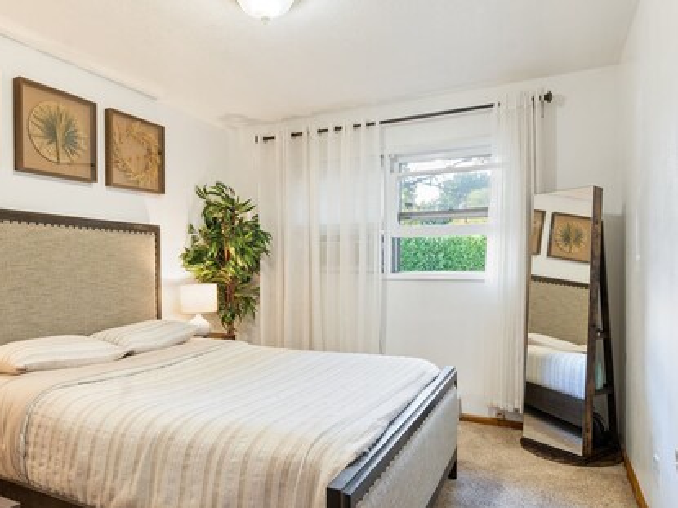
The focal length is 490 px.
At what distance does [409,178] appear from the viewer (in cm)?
425

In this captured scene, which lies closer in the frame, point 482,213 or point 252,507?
point 252,507

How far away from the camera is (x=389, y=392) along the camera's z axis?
2.15 metres

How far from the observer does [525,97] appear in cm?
373

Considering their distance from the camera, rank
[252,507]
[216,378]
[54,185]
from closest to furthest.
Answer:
[252,507], [216,378], [54,185]

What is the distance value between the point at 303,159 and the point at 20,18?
7.74 ft

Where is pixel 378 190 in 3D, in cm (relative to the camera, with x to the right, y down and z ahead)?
(31, -52, 412)

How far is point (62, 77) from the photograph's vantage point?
3060mm

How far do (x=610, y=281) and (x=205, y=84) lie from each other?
319cm

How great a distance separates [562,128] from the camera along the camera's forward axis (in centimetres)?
373

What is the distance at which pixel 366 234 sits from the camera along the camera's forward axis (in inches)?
162

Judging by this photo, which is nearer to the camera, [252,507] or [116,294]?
[252,507]

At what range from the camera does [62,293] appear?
2.87 meters

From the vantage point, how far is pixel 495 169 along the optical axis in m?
3.78

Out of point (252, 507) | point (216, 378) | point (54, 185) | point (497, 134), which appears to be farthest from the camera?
point (497, 134)

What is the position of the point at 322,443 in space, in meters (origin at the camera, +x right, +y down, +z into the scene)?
(-0.05, 0.59, 1.49)

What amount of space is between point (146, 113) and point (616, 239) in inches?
139

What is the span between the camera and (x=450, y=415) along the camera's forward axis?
2561mm

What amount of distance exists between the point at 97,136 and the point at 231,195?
1462mm

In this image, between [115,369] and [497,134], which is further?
[497,134]

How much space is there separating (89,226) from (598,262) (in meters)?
3.26

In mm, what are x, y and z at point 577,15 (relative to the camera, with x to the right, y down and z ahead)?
(1286, -1301, 2879)

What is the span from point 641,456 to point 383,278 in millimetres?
2111
